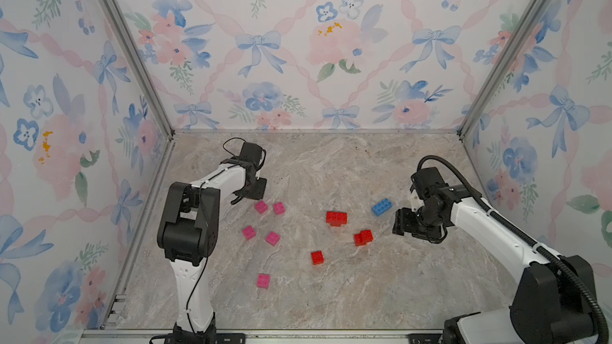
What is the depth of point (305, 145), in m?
1.194
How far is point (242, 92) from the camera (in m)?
1.127
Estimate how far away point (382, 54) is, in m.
1.012
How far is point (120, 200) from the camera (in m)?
0.942
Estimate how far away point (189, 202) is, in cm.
59.2
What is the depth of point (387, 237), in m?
0.952
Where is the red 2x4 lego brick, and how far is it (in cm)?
(333, 218), 95.1 cm
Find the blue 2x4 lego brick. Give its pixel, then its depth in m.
(381, 207), 0.993 m
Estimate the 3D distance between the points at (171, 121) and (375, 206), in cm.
84.9
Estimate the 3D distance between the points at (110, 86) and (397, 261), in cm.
98.2
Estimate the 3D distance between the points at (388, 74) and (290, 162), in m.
0.462
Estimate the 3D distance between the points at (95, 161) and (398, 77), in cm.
97.3
